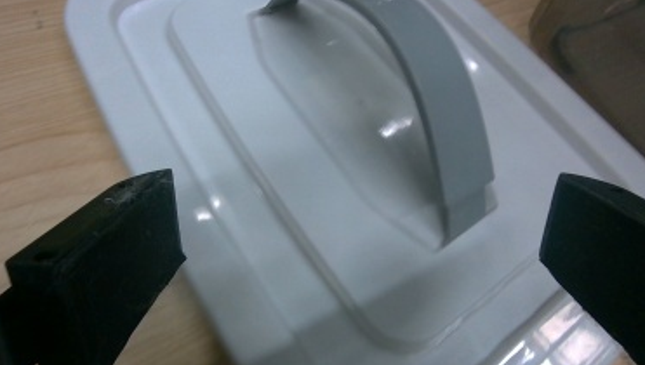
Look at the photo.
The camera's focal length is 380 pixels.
In terms of distance to the camera, between the spot at column 157, row 134 and the spot at column 284, row 360 the larger belongs to the spot at column 157, row 134.
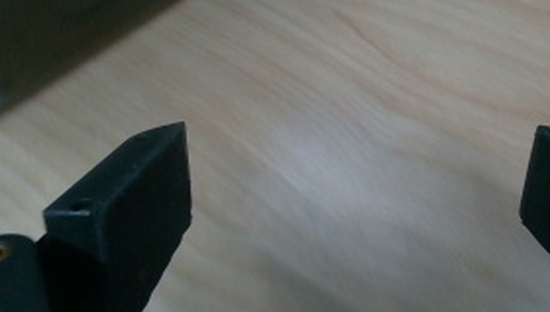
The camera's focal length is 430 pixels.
In terms of distance to the camera, between the spot at column 69, row 112 and the spot at column 185, row 297 the larger belongs to the spot at column 69, row 112.
